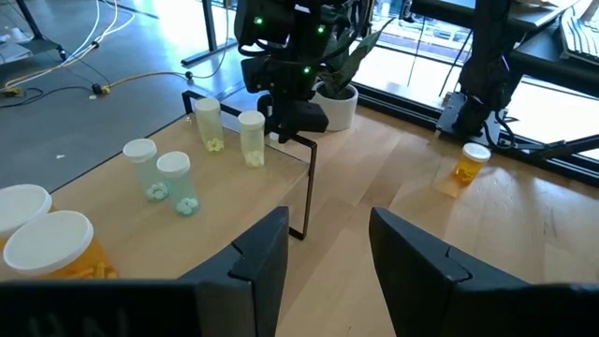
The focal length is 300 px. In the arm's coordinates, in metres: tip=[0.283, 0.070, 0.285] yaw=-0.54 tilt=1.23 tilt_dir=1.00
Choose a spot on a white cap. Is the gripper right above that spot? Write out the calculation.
White cap: at (51, 241)
Where the gripper would land: below the image
Error right in the image ≈ -0.163 m
Error up in the image ≈ 0.047 m
Image right, in the arm's axes = (cos(yaw), sin(yaw)) = (cos(-0.54), sin(-0.54)) = (0.858, -0.514)
Image up, in the arm's axes = (-sin(yaw), cos(yaw)) = (0.514, 0.858)
Move = error right * image right + error up * image up = -0.163 * (0.858, -0.514) + 0.047 * (0.514, 0.858) = (-0.116, 0.124) m
New position = tip + move = (0.283, 0.070) + (-0.116, 0.124) = (0.167, 0.194) m
Distance to move = sqrt((-0.116)^2 + 0.124^2) = 0.170 m
Lined up (within 0.02 m)? 0.170 >= 0.02, so no
